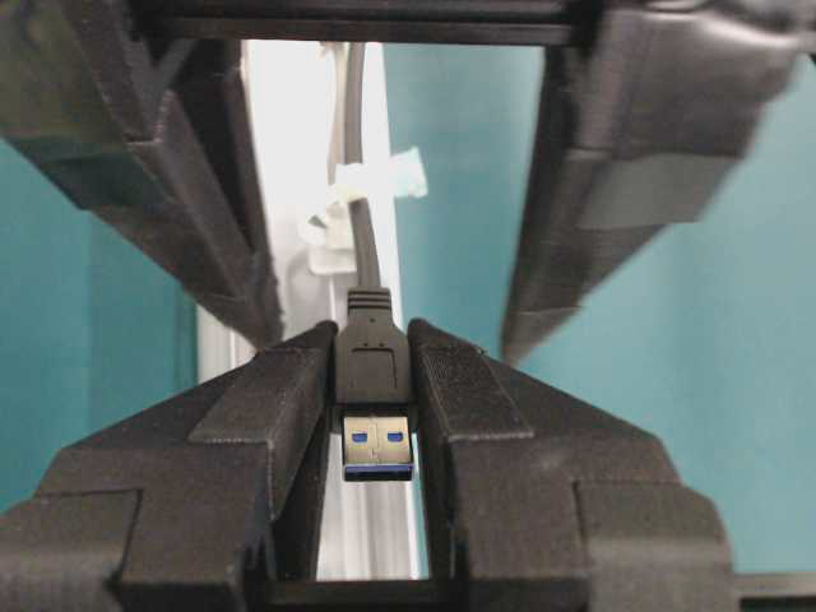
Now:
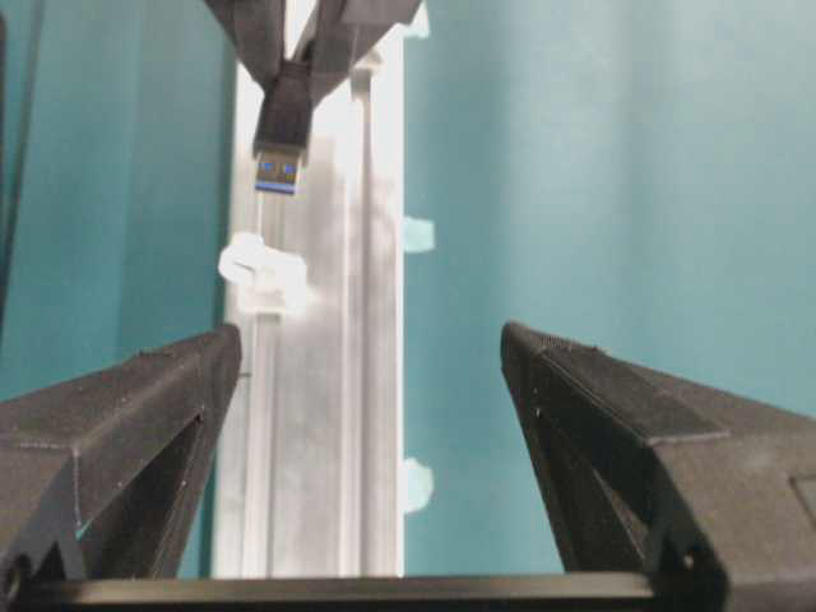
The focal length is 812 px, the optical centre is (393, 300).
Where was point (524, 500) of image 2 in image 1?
out of view
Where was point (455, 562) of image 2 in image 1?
out of view
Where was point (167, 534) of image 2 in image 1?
on the gripper
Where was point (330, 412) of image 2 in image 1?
out of view
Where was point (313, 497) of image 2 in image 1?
out of view
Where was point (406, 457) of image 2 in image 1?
out of view
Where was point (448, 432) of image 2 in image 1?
out of view
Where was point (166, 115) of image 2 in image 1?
[125, 318]
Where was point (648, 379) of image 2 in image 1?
on the gripper
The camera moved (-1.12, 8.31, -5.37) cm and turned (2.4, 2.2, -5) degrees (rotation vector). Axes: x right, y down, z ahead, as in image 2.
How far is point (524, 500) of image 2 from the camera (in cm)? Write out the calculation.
Match in image 1: out of view, so can't triangulate
Estimated depth: about 28.6 cm
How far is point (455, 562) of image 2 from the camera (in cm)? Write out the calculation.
Match in image 1: out of view, so can't triangulate
Estimated depth: about 28.1 cm
